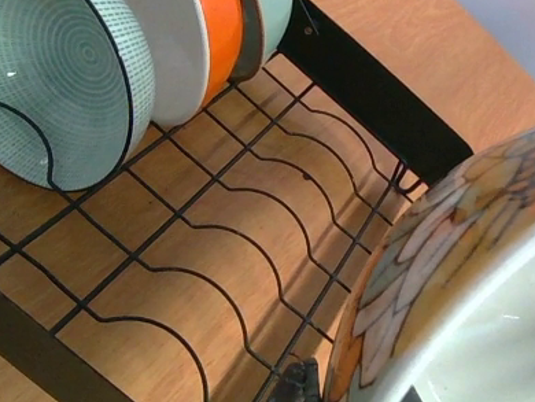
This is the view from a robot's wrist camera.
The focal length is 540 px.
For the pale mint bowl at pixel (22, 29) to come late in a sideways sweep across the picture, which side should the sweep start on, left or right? right
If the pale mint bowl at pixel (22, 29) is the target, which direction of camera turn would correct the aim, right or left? left
